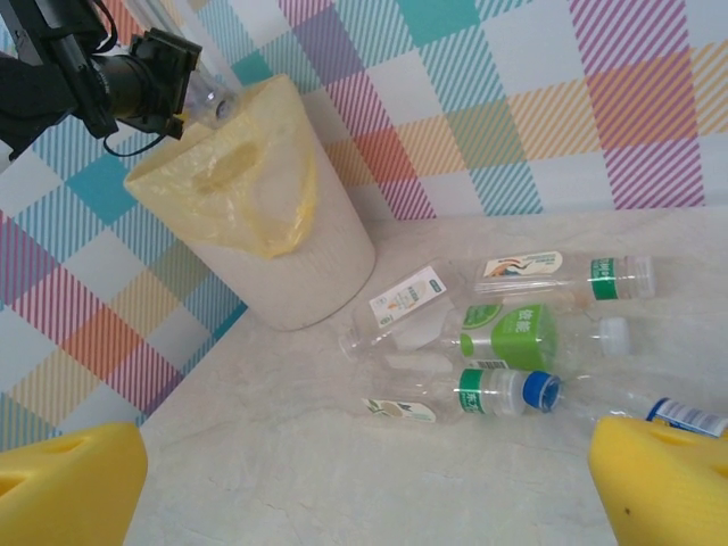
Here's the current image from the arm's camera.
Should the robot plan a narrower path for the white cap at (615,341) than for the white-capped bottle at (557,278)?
Yes
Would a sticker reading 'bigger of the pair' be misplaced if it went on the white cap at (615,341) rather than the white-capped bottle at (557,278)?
Yes
